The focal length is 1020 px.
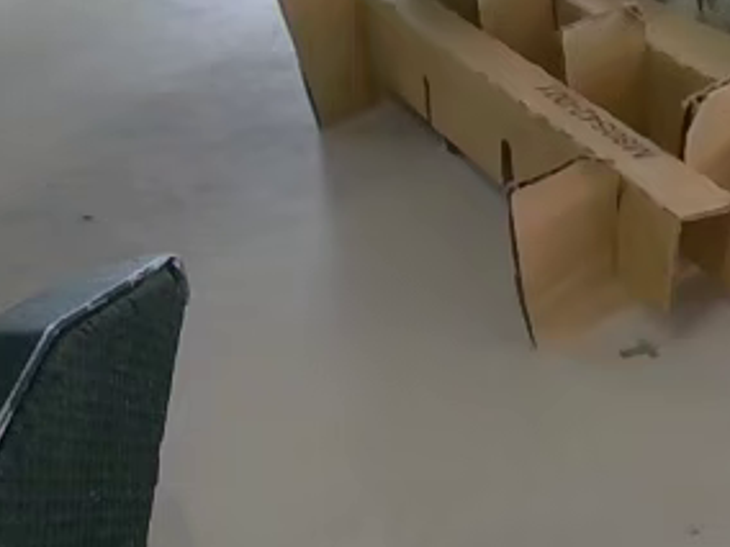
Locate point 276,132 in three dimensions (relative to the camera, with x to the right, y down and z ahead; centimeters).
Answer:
(-3.1, -5.0, 35.9)

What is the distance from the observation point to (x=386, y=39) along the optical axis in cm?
32.5

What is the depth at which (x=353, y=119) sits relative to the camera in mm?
353

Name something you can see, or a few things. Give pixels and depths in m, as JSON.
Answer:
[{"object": "tray", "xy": [510, 101], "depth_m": 0.268}]

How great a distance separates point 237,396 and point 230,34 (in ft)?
0.69

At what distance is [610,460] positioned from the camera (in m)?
0.22

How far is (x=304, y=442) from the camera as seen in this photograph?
0.25 metres

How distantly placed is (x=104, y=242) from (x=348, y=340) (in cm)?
10.3

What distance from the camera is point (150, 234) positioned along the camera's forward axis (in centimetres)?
32.8

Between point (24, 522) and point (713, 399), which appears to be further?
point (713, 399)

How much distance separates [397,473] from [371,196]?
0.11m

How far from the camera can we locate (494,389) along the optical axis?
0.808 ft

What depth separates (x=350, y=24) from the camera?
0.34 meters

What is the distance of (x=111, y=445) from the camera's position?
8.4cm

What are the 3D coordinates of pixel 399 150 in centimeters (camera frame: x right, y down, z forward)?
(1.2, -4.1, 33.5)

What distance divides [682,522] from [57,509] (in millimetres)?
161

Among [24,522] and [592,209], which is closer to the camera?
[24,522]

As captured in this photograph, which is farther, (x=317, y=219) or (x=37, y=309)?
(x=317, y=219)
